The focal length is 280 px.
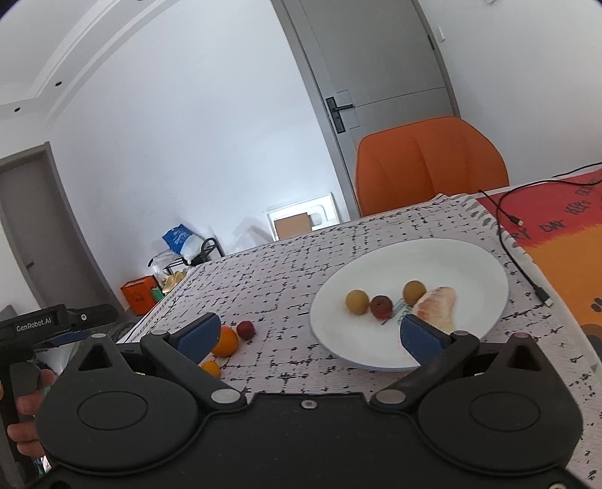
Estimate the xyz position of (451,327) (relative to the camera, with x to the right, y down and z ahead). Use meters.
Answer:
(0.129, 0.071, 0.225)

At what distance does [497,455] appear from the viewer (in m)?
0.032

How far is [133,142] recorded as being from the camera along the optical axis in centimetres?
178.4

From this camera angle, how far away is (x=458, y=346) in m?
0.076

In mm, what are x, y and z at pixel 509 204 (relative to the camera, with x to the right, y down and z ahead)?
(369, -82, 418)

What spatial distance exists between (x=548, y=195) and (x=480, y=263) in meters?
0.324

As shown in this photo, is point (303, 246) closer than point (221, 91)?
Yes

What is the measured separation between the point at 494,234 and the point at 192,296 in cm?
54.3

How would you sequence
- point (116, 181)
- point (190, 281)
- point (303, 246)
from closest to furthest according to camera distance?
1. point (303, 246)
2. point (190, 281)
3. point (116, 181)

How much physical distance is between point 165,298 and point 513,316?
2.060 ft

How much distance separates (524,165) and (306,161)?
4.138ft

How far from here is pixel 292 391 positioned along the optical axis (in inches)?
9.41

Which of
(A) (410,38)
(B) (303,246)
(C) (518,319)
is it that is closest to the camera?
(C) (518,319)

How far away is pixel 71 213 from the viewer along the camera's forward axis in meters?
2.020

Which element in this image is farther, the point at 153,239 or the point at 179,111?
the point at 153,239

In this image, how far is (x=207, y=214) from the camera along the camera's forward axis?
1.989m

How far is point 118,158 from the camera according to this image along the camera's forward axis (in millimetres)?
1846

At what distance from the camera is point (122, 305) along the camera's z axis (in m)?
2.395

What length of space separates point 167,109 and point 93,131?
86.8 centimetres

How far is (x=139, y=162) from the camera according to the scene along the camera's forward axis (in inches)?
72.98

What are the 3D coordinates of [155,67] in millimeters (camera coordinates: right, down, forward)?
(-1128, -1333, 1515)

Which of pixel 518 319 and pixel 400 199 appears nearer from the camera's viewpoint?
pixel 518 319

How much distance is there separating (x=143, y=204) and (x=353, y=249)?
2148 mm
